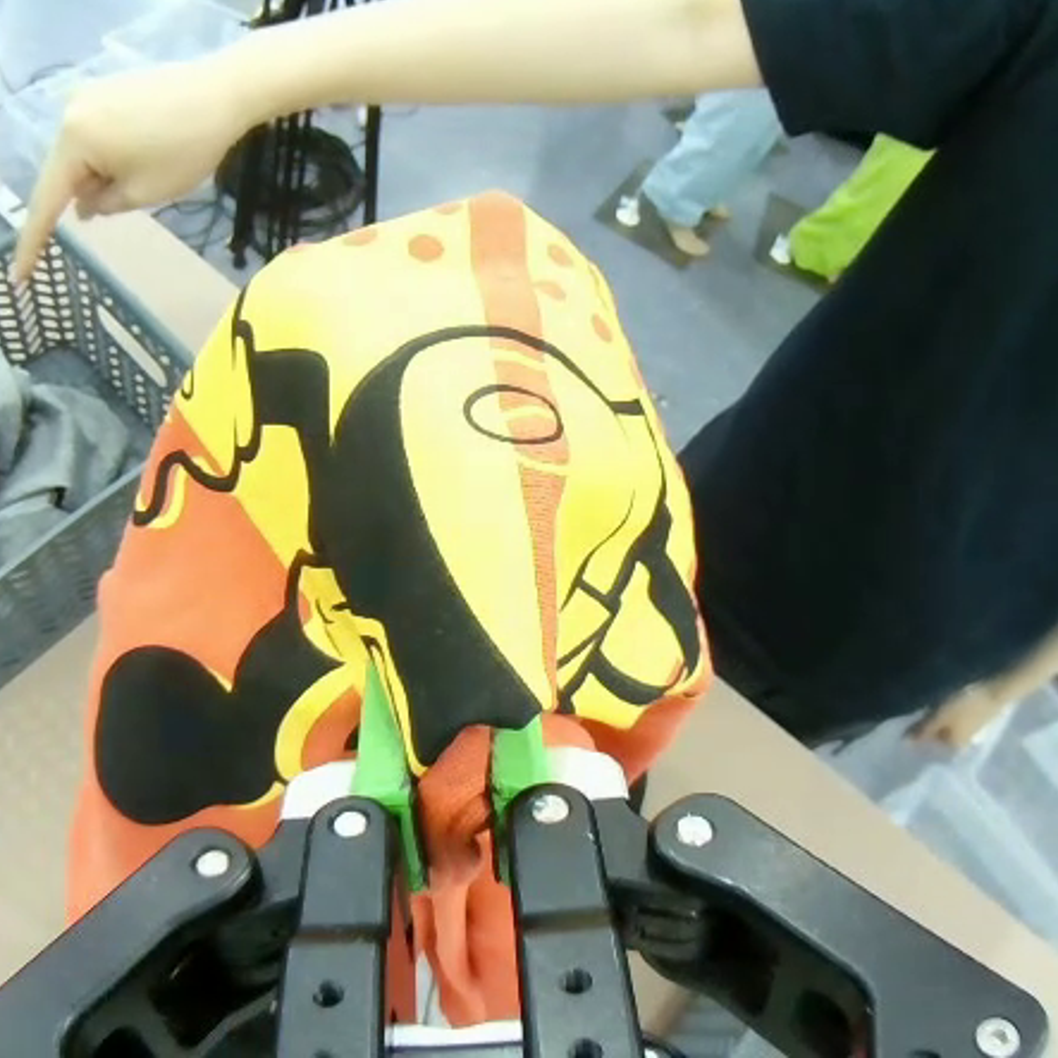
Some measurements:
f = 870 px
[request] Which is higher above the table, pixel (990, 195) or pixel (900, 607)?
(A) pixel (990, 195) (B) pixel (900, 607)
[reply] (A)
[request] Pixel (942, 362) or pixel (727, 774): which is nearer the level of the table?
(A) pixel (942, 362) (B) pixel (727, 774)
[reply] (B)
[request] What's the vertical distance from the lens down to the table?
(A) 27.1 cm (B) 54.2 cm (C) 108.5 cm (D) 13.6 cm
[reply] (B)
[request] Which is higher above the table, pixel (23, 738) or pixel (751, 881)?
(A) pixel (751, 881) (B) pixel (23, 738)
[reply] (A)
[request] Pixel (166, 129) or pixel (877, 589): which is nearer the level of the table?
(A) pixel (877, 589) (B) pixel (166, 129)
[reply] (A)
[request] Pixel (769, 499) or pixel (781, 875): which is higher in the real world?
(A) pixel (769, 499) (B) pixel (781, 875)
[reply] (B)
